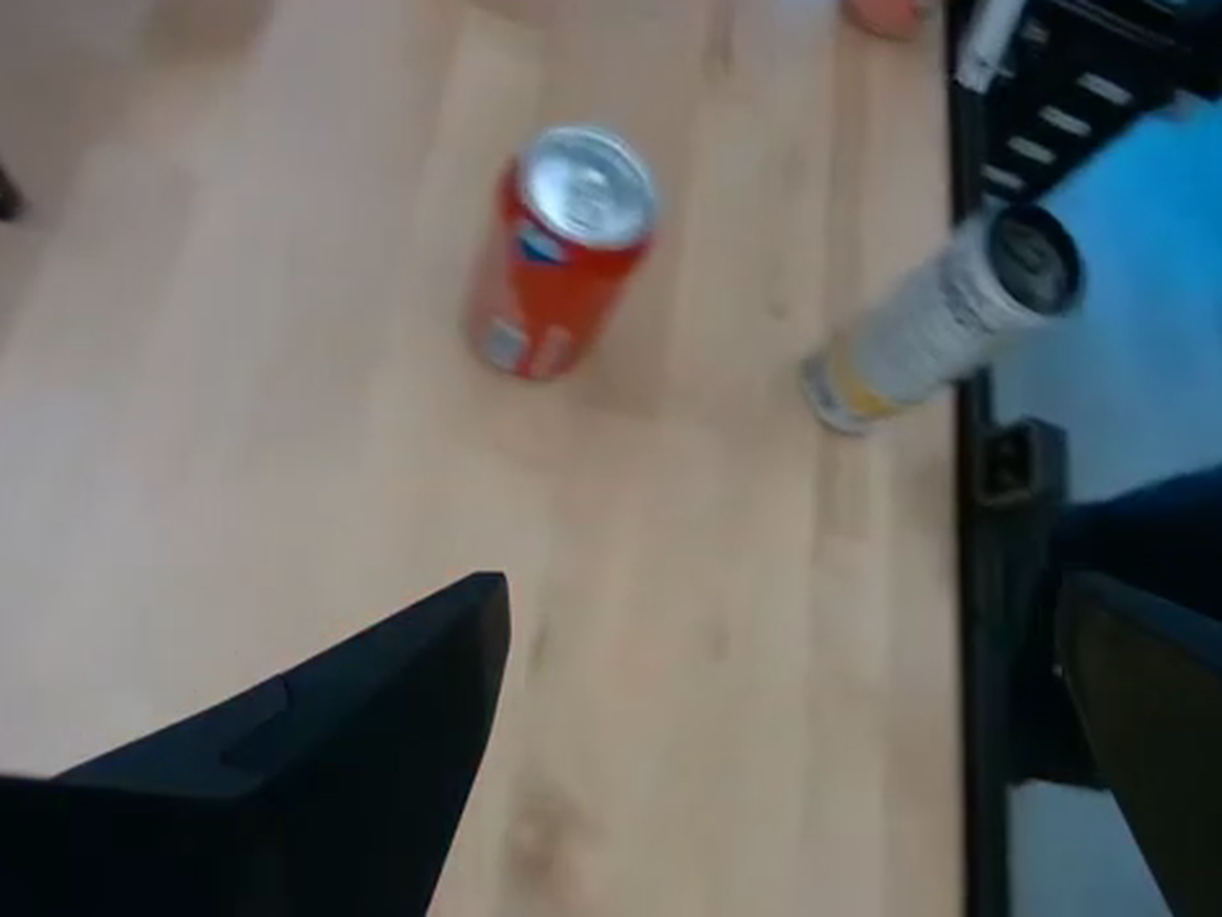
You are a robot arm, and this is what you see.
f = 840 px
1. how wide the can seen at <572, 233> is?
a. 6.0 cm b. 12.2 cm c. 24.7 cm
a
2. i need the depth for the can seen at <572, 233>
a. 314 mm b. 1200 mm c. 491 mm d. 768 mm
a
